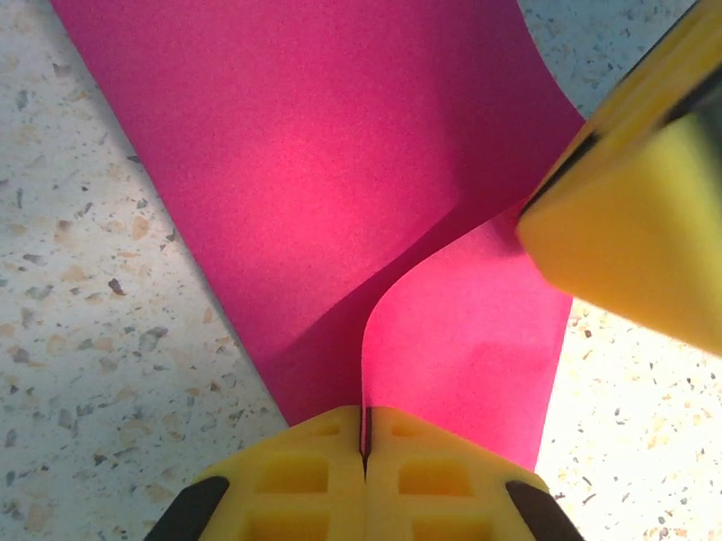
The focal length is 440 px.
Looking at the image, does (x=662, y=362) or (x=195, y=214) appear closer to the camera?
(x=195, y=214)

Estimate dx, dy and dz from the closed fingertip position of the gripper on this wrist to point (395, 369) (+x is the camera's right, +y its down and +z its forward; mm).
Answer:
(6, -13, 3)

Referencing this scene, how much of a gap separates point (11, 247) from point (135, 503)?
5.4cm

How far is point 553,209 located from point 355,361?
50mm

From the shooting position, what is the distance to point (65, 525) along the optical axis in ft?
0.267

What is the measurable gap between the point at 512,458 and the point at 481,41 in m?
0.100

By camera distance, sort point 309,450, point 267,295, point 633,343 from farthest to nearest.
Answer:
point 633,343
point 267,295
point 309,450

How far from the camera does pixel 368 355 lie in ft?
0.313

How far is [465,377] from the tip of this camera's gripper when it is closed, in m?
0.026

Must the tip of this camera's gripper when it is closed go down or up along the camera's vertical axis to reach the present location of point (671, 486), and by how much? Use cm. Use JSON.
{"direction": "down", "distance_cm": 2.4}

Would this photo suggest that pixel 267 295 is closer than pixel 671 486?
Yes

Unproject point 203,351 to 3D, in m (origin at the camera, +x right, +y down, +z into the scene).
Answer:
(-0.032, 0.016, 0.088)

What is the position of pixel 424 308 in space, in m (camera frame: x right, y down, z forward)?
(0.014, 0.009, 0.098)

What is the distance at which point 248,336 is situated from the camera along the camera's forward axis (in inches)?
3.54

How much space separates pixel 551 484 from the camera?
0.107m

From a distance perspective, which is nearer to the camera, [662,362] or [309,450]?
[309,450]

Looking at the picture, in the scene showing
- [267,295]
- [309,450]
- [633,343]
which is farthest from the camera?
[633,343]

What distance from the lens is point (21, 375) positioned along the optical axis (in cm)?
8.0

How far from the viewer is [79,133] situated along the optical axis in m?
0.084

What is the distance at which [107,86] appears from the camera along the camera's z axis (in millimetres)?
85

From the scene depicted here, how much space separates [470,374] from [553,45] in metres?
0.086

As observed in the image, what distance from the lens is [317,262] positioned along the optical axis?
3.69 inches

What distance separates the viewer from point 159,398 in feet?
0.282

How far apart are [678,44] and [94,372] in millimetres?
116

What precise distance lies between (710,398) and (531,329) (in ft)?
0.205

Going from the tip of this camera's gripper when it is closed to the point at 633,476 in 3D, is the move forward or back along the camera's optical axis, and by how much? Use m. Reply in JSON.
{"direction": "forward", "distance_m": 0.020}

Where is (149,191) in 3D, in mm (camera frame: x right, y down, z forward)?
(-42, -16, 87)
